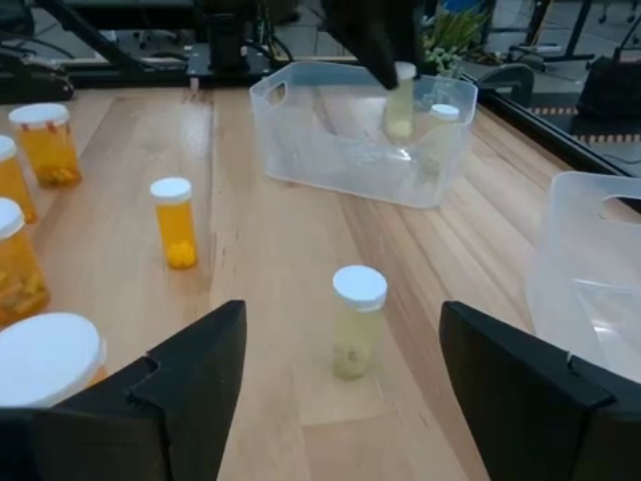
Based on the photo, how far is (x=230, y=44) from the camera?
0.654m

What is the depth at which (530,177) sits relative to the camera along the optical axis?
476mm

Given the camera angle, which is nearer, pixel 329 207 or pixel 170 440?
pixel 170 440

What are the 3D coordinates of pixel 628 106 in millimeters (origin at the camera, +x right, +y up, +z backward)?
(2446, 1067, -3494)

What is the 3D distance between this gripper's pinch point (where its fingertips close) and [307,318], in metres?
0.178

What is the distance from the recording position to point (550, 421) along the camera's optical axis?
0.067 m

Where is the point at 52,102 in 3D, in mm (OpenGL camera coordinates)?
(-377, 195, -593)

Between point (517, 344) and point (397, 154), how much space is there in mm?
323

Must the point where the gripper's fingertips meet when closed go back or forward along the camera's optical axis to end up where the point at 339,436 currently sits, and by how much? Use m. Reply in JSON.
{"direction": "forward", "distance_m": 0.109}

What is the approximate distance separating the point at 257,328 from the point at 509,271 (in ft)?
0.650

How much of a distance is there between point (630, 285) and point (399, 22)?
0.273m

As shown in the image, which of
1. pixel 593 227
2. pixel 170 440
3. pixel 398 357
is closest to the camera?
pixel 170 440

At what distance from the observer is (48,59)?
23.20 inches

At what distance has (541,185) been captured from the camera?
459 mm

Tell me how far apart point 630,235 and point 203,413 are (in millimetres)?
353

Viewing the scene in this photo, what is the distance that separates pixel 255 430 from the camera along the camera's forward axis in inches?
8.58

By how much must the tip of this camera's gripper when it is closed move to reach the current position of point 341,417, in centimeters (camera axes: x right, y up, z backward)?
(0.4, -7.4, -11.8)

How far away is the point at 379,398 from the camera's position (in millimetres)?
238

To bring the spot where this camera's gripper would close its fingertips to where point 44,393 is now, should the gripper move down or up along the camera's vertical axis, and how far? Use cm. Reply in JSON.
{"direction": "down", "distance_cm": 3.6}

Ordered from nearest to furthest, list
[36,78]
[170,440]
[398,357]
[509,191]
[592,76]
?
[170,440], [398,357], [509,191], [36,78], [592,76]

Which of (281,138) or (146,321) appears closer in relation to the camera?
(146,321)

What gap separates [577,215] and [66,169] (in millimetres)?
436

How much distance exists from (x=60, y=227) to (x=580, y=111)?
13.487ft

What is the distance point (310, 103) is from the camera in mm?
528

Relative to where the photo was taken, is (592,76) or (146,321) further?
(592,76)

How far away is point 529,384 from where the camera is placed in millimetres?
72

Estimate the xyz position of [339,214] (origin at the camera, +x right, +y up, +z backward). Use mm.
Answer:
(17, 23, -390)
